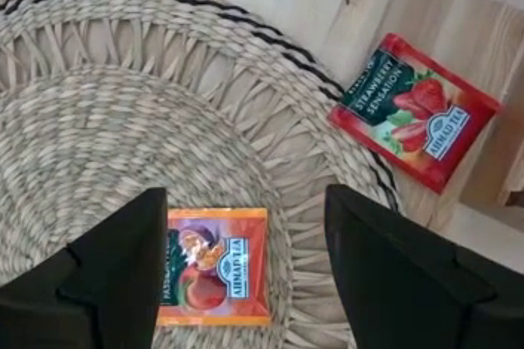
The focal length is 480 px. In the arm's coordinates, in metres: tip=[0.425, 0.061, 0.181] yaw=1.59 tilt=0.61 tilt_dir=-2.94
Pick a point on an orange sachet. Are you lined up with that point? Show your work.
Orange sachet: pixel (210, 268)
Where the gripper would land if lowered straight down: (261, 234)
Gap right in the image ≈ -0.029 m
Gap up in the image ≈ -0.018 m
Image right, in the arm's axes = (cos(yaw), sin(yaw)) = (cos(1.59), sin(1.59)) = (-0.019, 1.000)
Image up, in the arm's axes = (-sin(yaw), cos(yaw)) = (-1.000, -0.019)
Move = gap right × image right + gap up × image up = -0.029 × (-0.019, 1.000) + (-0.018) × (-1.000, -0.019) = (0.019, -0.029) m
Target = tip + move = (0.425, 0.061) + (0.019, -0.029) = (0.444, 0.032) m
Length of the move = √(0.019² + (-0.029)²) = 0.035 m
Lined up (within 0.02 m)? 0.035 ≥ 0.02, so no
